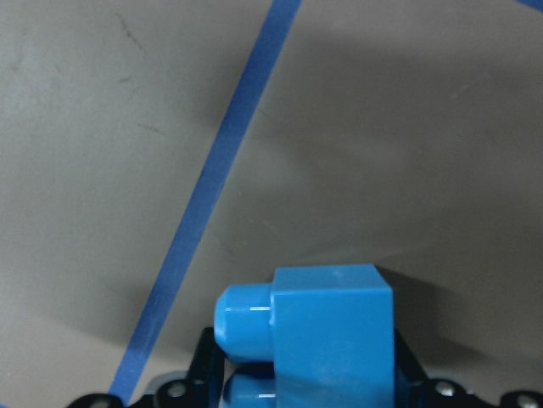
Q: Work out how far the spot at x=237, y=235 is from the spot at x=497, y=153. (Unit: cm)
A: 10.1 cm
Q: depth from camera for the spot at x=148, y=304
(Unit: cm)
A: 15.9 cm
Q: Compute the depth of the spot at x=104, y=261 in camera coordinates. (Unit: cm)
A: 15.9 cm
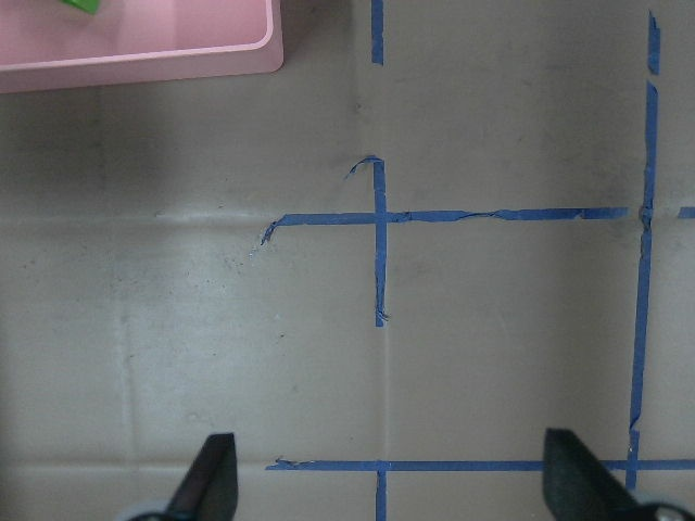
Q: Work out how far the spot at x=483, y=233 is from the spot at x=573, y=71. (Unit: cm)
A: 15.9 cm
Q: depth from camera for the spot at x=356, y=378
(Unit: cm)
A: 48.0 cm
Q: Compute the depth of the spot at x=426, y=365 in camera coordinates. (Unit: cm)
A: 47.6 cm
